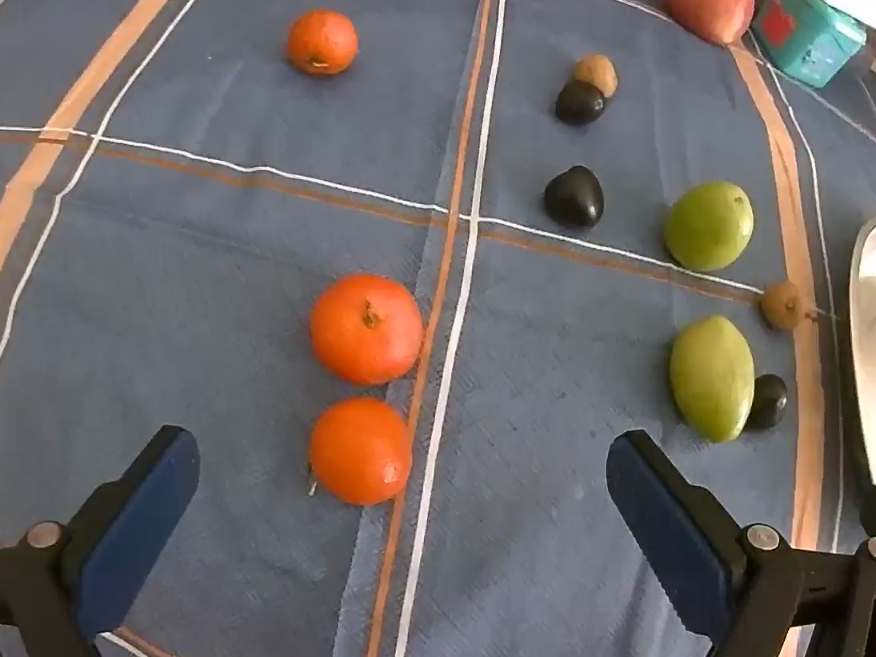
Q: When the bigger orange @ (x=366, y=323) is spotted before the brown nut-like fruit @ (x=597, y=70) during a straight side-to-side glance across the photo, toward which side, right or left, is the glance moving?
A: right
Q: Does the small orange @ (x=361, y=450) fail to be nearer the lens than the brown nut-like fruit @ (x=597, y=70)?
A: no
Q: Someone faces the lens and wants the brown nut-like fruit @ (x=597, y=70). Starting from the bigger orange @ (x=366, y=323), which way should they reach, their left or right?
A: left
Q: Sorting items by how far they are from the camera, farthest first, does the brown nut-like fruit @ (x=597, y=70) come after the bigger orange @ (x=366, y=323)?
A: no
